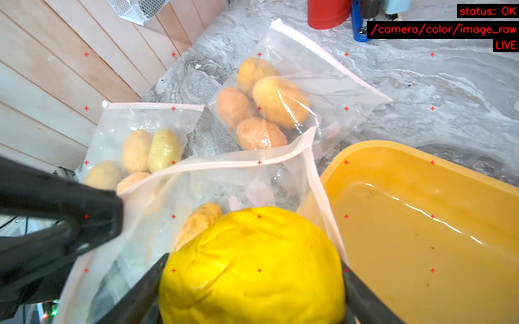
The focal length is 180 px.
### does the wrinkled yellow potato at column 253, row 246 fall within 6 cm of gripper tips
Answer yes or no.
yes

